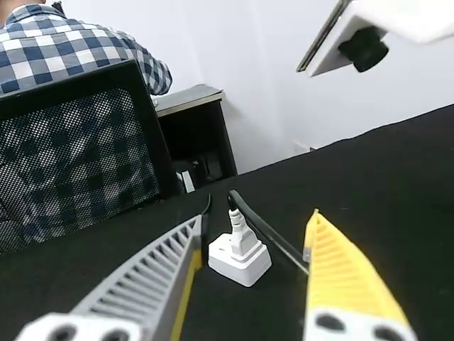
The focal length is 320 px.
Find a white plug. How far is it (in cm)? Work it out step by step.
Position in the image: (238, 256)
Edges: (220, 236), (270, 265)
Size in the image = sqrt((270 - 220)^2 + (265 - 236)^2) = 58 px
Real size ≈ 4.4 cm
Distance = focal length * real size / size in the image = 320 * 4.4 / 58 = 24.3 cm
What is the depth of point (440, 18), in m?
0.096
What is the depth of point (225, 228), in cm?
31.0
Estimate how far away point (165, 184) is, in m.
0.600
